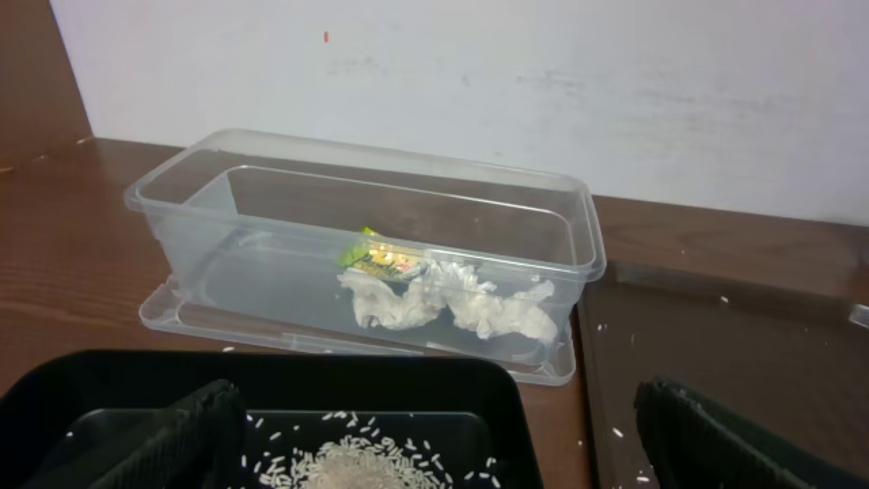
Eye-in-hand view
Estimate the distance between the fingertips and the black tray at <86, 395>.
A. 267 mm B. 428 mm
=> A. 267 mm
